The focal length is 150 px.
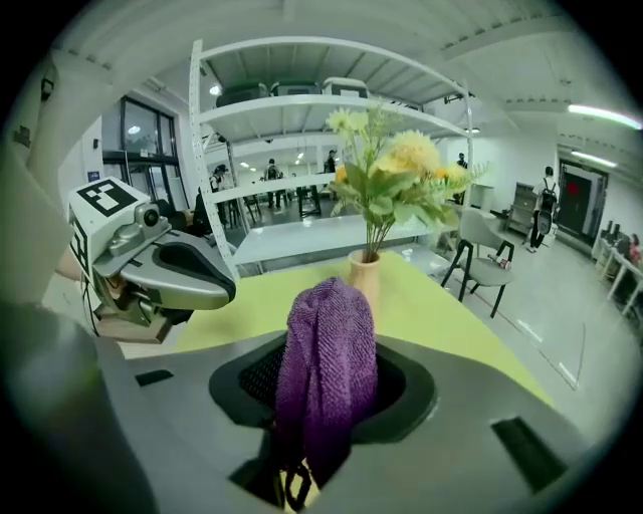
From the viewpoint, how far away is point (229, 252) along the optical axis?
2.569 ft

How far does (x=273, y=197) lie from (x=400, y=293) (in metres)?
5.17

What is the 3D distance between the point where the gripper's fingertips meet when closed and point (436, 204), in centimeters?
19.4

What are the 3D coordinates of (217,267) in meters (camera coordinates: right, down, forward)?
(-0.105, 0.011, 0.133)

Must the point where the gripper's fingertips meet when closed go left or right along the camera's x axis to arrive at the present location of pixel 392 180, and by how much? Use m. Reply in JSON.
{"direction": "right", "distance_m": 0.083}

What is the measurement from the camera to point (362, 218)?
4.546 feet

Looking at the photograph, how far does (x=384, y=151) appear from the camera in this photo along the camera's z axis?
0.16m

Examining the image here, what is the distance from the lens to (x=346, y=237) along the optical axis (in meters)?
1.02

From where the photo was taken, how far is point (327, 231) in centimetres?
112.1

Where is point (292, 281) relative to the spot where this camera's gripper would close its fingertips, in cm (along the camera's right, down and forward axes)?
(-7.5, 1.3, 28.9)

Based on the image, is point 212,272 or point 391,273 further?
point 391,273

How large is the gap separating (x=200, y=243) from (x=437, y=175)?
29.8cm

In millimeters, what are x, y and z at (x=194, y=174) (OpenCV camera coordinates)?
(-5162, -3304, 4525)

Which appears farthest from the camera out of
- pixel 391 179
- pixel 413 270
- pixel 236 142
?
pixel 236 142

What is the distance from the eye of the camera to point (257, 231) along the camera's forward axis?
4.019 feet

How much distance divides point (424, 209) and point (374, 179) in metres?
0.07

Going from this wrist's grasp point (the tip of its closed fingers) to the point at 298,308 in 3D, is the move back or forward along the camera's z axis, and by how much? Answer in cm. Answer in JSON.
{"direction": "back", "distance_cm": 1.9}

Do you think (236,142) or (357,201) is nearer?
(357,201)

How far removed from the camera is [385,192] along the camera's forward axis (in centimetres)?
16.0

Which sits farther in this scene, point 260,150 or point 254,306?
point 260,150

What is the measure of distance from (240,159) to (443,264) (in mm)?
7474

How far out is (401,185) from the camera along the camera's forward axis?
5.61 inches

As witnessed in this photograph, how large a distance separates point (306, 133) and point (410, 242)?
1.89m

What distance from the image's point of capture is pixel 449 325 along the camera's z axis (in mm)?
219

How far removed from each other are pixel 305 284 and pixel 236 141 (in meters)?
1.30

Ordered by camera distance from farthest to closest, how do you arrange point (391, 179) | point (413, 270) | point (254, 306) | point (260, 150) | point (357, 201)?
1. point (260, 150)
2. point (413, 270)
3. point (254, 306)
4. point (357, 201)
5. point (391, 179)

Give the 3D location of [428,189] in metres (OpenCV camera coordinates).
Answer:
(0.127, -0.082, 0.153)
